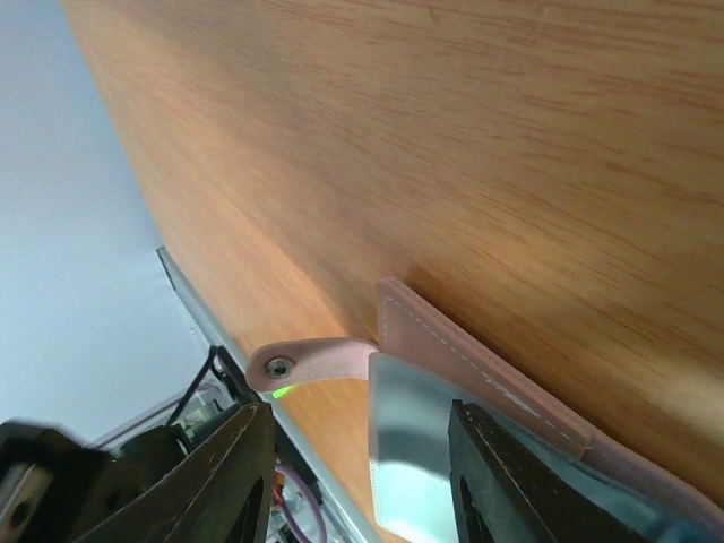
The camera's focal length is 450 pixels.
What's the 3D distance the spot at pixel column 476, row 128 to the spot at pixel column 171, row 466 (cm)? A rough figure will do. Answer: Close to 41 cm.
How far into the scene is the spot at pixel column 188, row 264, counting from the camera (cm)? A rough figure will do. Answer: It's roughly 45 cm from the lens.
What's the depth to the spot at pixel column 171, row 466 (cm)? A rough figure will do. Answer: The camera is 39 cm from the spot at pixel column 171, row 466.
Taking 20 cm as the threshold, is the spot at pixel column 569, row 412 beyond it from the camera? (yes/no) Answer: no
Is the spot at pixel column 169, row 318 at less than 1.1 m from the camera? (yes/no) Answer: yes
